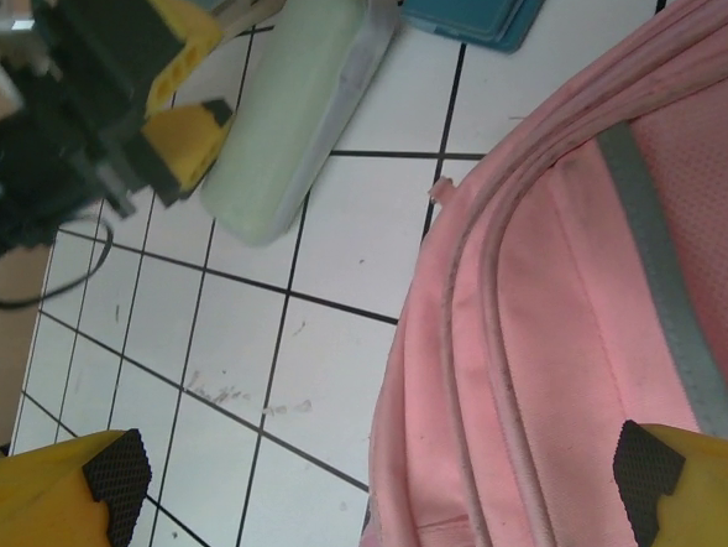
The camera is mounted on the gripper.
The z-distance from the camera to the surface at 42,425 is 0.548 m.
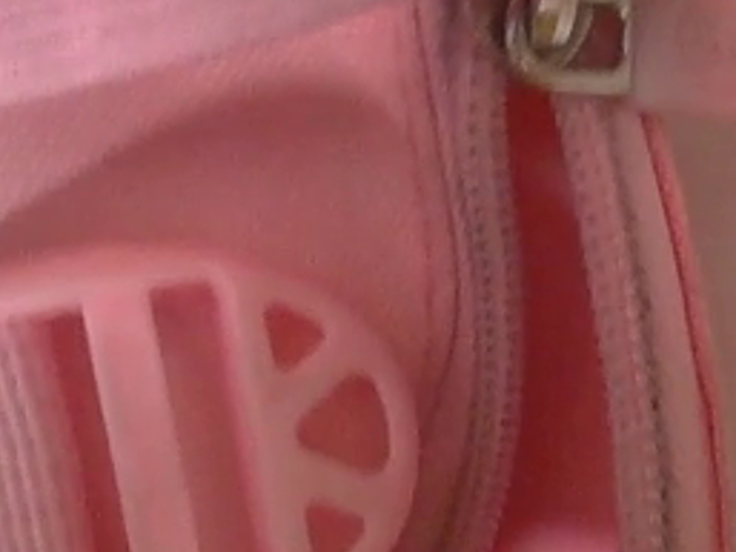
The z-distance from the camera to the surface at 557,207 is 0.086 m.
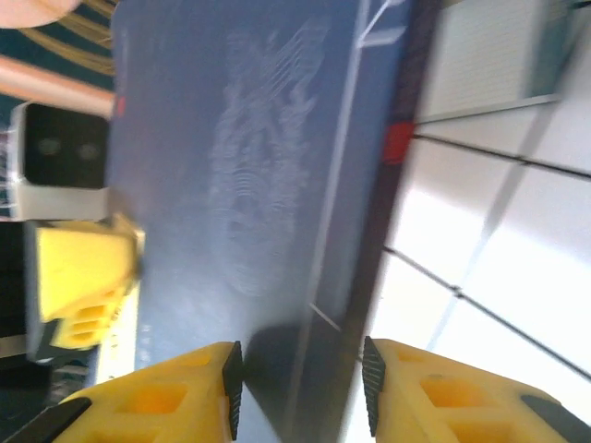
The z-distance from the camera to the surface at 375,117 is 0.065 m.
